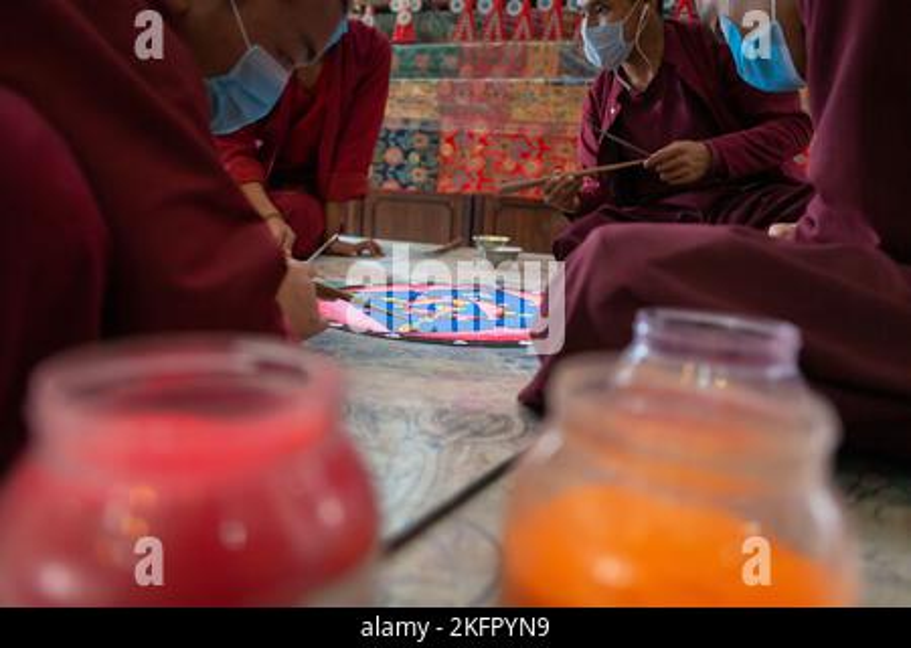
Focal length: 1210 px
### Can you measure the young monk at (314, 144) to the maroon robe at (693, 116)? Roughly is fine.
778 mm

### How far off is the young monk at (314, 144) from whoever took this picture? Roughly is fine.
2527 mm

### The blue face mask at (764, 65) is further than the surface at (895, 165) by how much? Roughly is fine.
313 mm

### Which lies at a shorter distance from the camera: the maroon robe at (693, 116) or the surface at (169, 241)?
the surface at (169, 241)

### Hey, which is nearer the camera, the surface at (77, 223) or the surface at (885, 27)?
the surface at (77, 223)

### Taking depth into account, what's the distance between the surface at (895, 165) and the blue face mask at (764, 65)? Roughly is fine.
354 mm

